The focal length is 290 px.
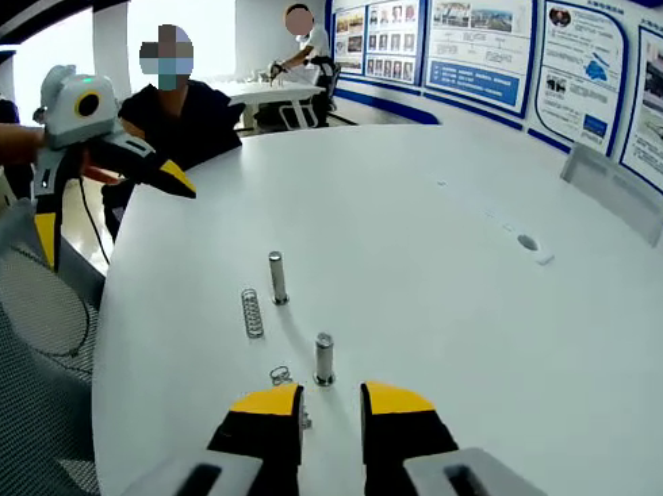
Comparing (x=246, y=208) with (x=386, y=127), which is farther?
(x=386, y=127)

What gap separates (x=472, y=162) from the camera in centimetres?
67.7

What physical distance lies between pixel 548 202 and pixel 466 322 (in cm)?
49.9

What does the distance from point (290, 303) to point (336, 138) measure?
0.60m

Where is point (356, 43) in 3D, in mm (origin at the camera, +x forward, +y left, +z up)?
(3200, -338, 2820)

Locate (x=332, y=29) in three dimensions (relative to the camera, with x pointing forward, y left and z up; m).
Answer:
(3.563, -0.003, 3.485)

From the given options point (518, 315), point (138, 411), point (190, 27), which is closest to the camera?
point (138, 411)

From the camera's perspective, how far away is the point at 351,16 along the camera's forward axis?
10.029 ft

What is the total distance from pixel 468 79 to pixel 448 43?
43.2 centimetres

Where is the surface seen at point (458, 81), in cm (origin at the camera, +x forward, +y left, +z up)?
(209.1, -114.3, 151.5)

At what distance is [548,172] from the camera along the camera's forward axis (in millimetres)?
733

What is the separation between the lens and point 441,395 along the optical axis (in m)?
0.20

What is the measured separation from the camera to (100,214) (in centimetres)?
193.8

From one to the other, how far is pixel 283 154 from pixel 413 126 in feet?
1.93

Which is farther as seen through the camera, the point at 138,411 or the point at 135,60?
the point at 135,60

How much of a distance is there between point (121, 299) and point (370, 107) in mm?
3820

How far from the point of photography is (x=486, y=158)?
730 millimetres

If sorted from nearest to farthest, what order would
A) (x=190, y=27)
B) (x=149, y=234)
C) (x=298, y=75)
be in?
(x=149, y=234) → (x=298, y=75) → (x=190, y=27)

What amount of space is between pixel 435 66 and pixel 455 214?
2.64 meters

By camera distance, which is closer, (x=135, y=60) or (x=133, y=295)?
(x=133, y=295)

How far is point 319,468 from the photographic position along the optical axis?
6.01 inches

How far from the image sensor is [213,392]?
0.637ft

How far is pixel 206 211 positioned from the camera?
0.42 meters
